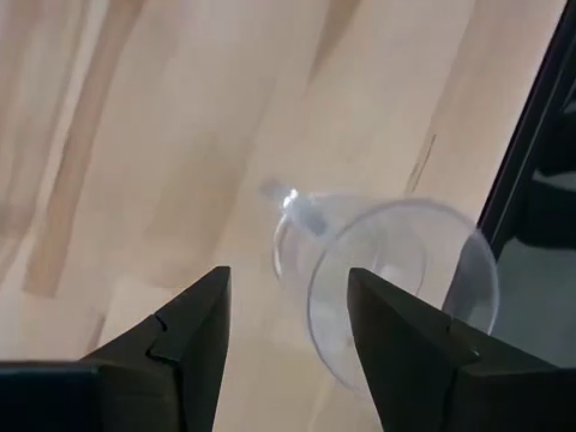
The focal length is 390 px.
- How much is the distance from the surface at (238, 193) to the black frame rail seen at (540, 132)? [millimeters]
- The distance is about 186 millimeters.
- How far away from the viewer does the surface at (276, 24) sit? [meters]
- Around 0.197 meters.
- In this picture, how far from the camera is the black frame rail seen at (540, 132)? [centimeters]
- 24.2 centimeters.
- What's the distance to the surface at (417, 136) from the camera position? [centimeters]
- Maybe 22.4 centimeters.
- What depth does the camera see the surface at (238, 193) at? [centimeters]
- Estimated at 20.3 centimeters.
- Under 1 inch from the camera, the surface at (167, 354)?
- no
